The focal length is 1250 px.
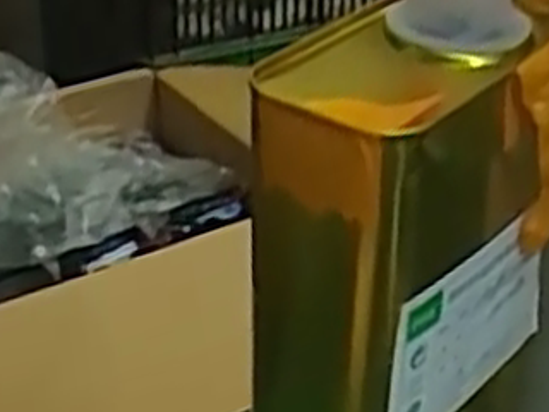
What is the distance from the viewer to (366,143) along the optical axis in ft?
1.146

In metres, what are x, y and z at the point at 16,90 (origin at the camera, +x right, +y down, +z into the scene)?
(-0.306, -0.137, 1.484)

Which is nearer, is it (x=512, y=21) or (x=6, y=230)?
(x=512, y=21)

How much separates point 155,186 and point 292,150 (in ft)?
3.214

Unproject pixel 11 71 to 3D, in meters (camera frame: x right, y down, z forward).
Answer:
(-0.311, -0.159, 1.476)

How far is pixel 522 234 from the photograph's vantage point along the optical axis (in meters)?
0.425

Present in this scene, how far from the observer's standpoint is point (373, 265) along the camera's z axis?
0.386 m

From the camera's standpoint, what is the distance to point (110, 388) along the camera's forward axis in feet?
3.988

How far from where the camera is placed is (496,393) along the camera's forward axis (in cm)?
50.3

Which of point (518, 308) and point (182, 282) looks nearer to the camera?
point (518, 308)

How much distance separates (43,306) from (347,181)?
86.1cm

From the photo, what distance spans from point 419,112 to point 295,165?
1.56 inches

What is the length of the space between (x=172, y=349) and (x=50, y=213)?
0.209 meters

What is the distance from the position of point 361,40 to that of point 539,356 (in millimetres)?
162

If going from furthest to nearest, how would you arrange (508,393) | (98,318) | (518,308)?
1. (98,318)
2. (508,393)
3. (518,308)

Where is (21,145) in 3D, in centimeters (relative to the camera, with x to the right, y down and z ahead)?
(-30.1, -7.2, 148.9)

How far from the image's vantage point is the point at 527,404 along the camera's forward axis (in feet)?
1.654

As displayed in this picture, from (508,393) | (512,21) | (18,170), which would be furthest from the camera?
(18,170)

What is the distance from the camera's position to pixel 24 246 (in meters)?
1.313

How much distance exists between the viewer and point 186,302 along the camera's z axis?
48.05 inches

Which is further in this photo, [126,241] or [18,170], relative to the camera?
[18,170]

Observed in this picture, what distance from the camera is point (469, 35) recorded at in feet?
1.267

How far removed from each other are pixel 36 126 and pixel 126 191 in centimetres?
23.4
